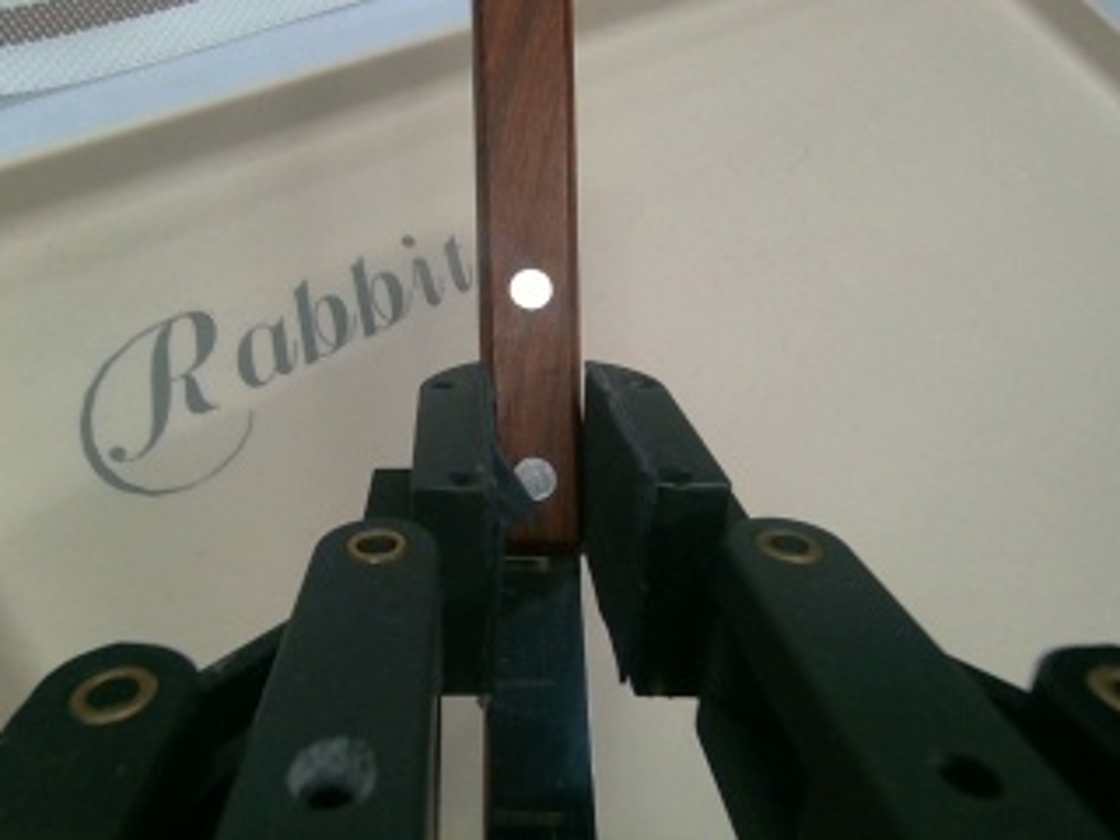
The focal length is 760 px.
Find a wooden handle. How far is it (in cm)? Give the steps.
Location: (512, 327)
Endpoints: (482, 277), (577, 275)
Apparent size = √((577 − 482)² + (277 − 275)²) = 95 px
Actual size ≈ 1.2 cm
Depth = focal length × actual size / apparent size = 760 × 1.2 / 95 = 9.6 cm
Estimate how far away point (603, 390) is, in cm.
9.3
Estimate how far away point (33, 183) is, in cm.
14.0
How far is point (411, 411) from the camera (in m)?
0.148
